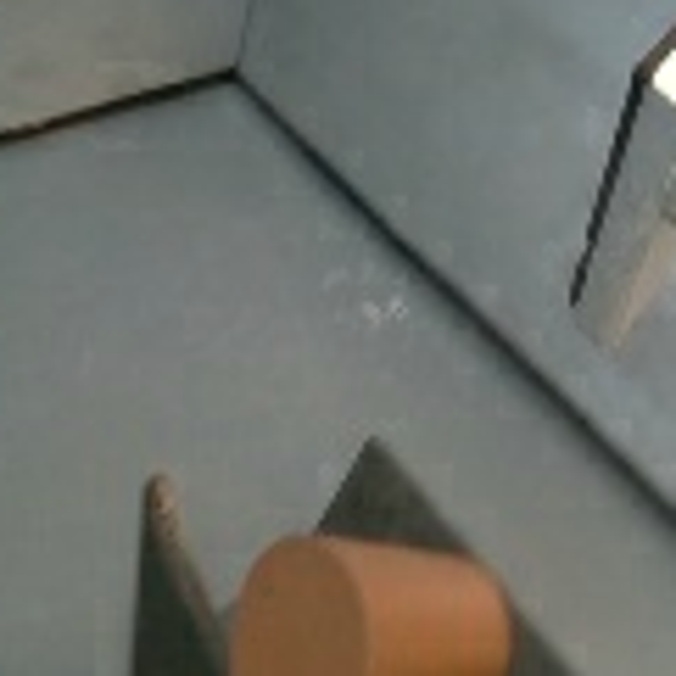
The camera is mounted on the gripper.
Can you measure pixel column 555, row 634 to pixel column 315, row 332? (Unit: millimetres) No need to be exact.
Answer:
151 millimeters.
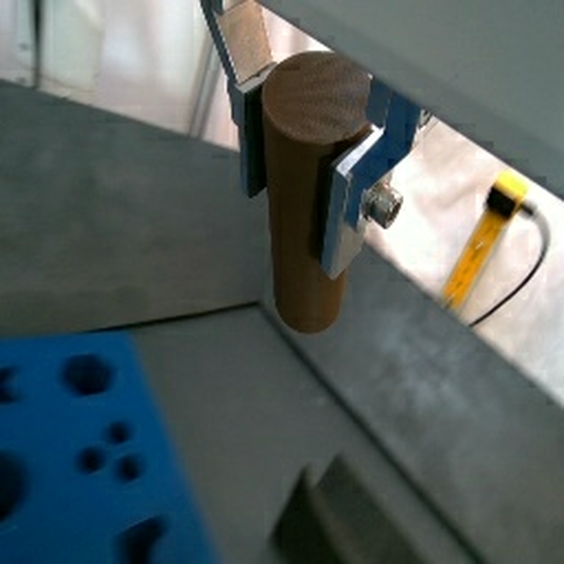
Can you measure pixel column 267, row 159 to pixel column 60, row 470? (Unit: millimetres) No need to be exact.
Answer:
217 millimeters.
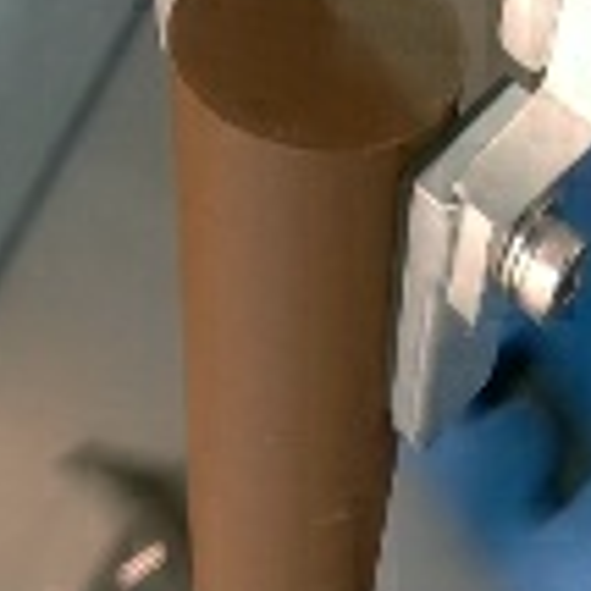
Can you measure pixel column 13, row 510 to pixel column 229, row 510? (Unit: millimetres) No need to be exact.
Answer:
349 millimeters.
